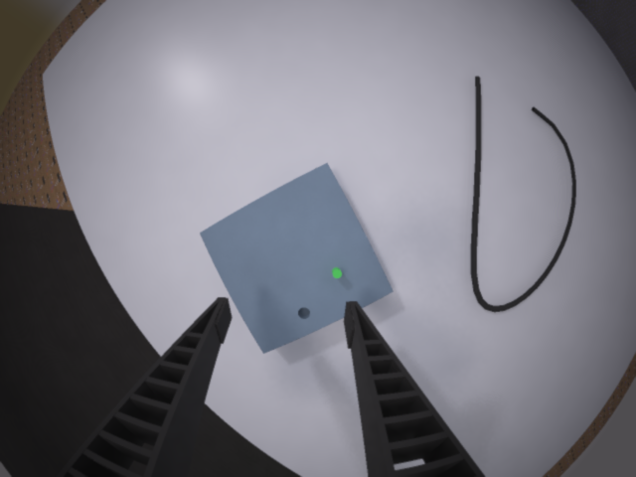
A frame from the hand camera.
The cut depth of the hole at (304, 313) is 0.7 centimetres.
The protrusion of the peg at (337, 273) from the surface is 1.0 centimetres.
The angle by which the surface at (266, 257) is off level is 0 degrees.
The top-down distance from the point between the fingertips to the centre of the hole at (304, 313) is 1.4 centimetres.
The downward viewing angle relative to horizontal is 89 degrees.
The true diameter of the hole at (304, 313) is 0.8 centimetres.
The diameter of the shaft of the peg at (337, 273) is 0.5 centimetres.
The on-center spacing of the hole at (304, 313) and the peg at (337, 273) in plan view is 3.5 centimetres.
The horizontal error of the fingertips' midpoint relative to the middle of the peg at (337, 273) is 3.1 centimetres.
